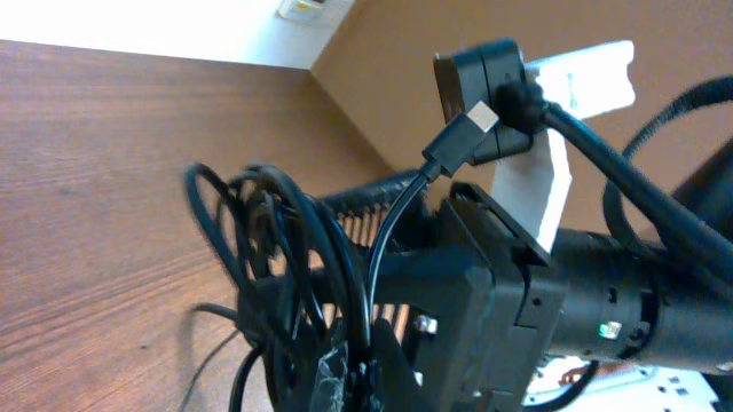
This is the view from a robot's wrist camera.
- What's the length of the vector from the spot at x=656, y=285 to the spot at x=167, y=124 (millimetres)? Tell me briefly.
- The spot at x=656, y=285 and the spot at x=167, y=124 sit about 642mm from each other.
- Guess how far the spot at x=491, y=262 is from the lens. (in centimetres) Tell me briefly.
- The z-distance from the camera to the spot at x=491, y=262 is 11.4cm.
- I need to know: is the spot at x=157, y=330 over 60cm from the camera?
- nope
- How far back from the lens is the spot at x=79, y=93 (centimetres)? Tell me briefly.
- The camera sees the spot at x=79, y=93 at a depth of 52.0cm.
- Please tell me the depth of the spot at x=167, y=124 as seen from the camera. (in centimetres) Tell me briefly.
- The estimated depth of the spot at x=167, y=124 from the camera is 59.0cm.
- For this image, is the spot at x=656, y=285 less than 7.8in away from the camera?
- yep
